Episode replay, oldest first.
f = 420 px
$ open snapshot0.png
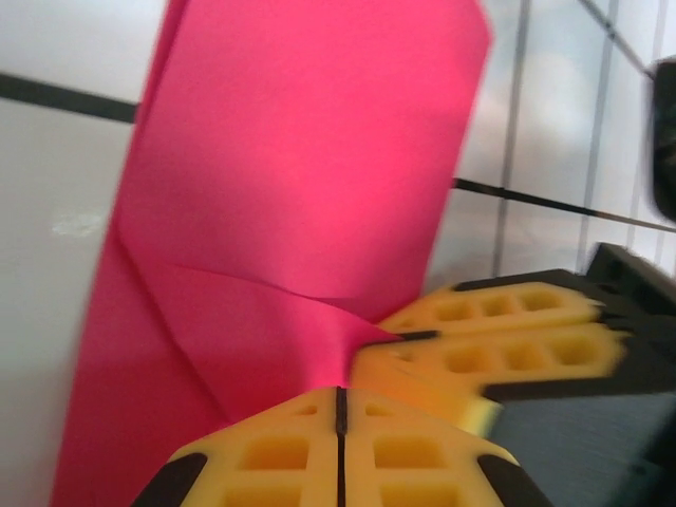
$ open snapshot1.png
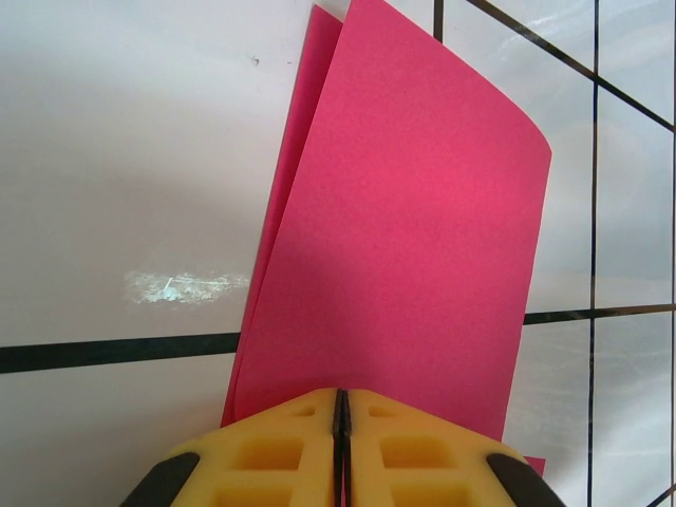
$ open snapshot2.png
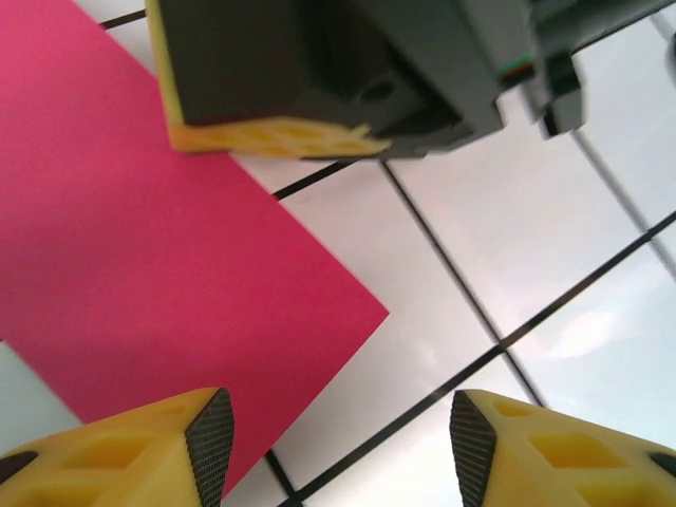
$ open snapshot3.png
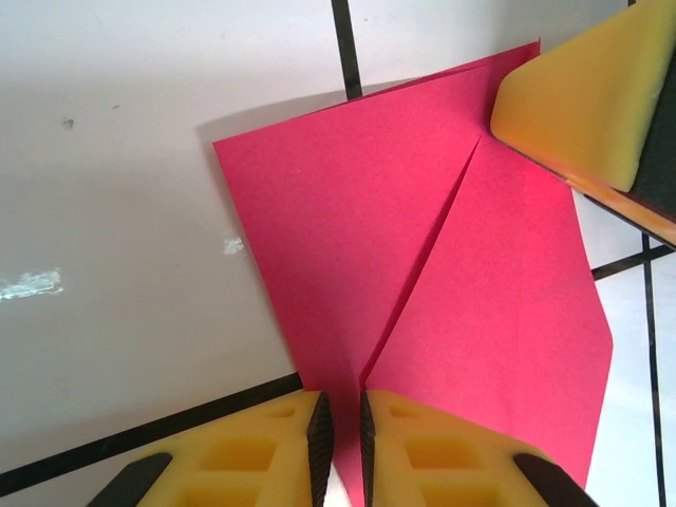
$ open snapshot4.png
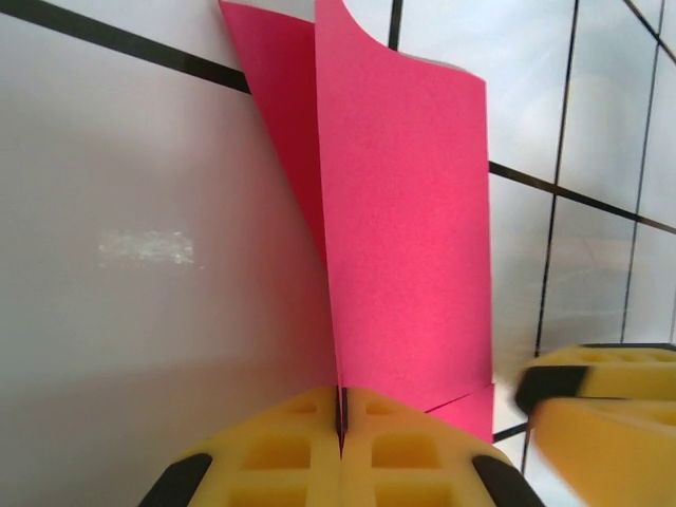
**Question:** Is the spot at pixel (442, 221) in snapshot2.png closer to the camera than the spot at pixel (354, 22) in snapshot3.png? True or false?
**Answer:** False

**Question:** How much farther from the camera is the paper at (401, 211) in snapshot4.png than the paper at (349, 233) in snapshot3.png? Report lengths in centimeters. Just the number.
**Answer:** 2.4

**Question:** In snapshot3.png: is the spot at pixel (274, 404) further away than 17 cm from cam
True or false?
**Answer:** False

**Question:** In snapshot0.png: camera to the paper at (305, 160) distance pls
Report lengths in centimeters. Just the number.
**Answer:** 10.3

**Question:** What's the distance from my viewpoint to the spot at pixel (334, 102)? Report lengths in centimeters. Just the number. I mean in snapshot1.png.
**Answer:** 9.6

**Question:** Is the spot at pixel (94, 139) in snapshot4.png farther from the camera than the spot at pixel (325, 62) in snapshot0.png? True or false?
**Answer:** False

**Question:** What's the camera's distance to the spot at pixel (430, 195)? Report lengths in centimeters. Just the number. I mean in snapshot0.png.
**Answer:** 13.8

